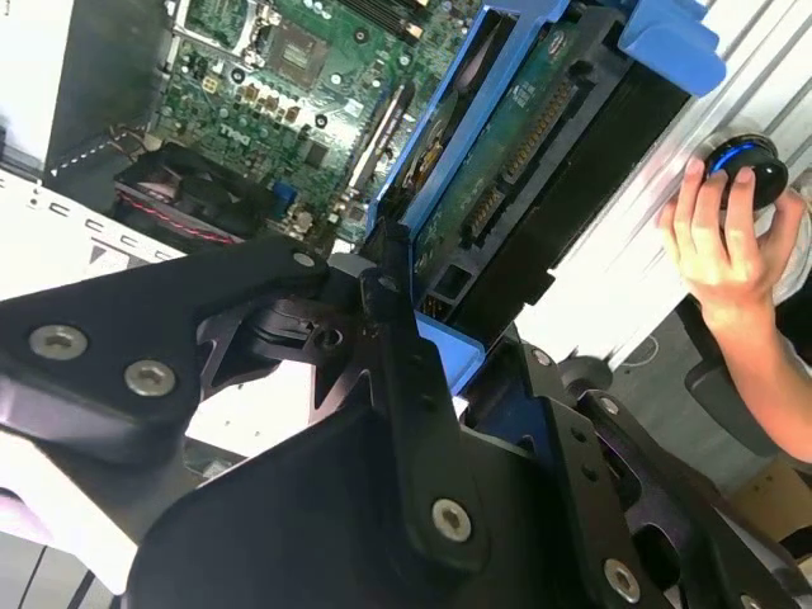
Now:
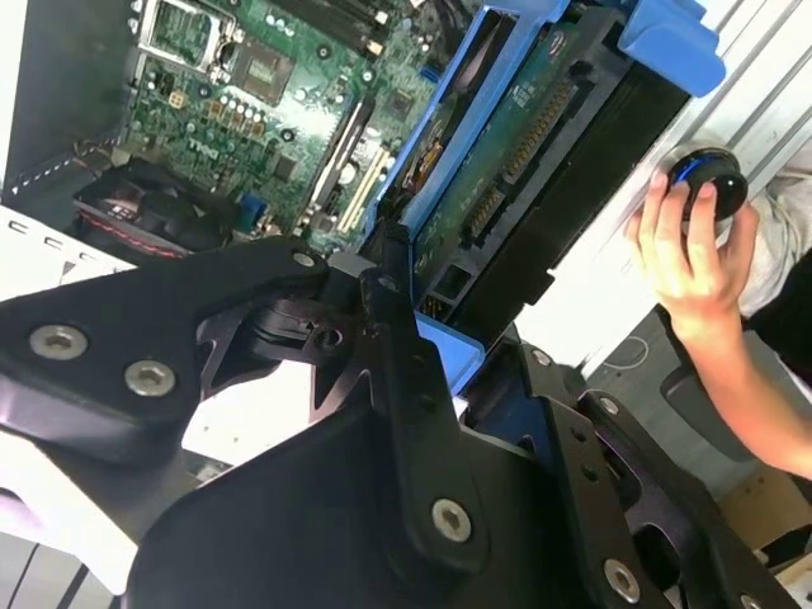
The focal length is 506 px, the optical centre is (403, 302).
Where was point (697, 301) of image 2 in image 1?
[732, 289]
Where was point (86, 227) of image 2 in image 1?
[127, 210]
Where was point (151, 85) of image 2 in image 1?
[185, 69]
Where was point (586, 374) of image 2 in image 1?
[613, 367]
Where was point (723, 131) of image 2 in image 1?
[760, 118]
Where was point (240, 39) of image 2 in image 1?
[276, 23]
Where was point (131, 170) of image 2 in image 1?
[165, 155]
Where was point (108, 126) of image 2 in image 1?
[138, 111]
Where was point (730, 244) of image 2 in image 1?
[772, 230]
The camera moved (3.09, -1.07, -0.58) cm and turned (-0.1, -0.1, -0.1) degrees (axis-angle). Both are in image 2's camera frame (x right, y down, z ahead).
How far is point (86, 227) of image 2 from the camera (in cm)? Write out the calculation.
Same point in image 1: (127, 210)
Lens distortion: small
Corrected for the turn = (127, 210) rotated by (0.1, 0.1, 0.1) degrees = (128, 209)
Parallax in x = 128 - 86 = 42 px
Pixels from centre = 128 - 403 = -275 px
Depth = (focal length * move right - pixels from centre * move ahead) / parallax = (506 * 3.09 - (-275) * (-0.58)) / 42 = (1563.54 - 159.5) / 42 = 1404.04 / 42 = 33.4 cm
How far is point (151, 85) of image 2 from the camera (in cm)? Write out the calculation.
Same point in image 1: (185, 69)
Lens distortion: small
Corrected for the turn = (185, 69) rotated by (0.1, 0.1, 0.1) degrees = (186, 68)
Parallax in x = 186 - 151 = 35 px
Pixels from centre = 186 - 403 = -217 px
Depth = (focal length * move right - pixels from centre * move ahead) / parallax = (506 * 3.09 - (-217) * (-0.58)) / 35 = (1563.54 - 125.86) / 35 = 1437.68 / 35 = 41.1 cm
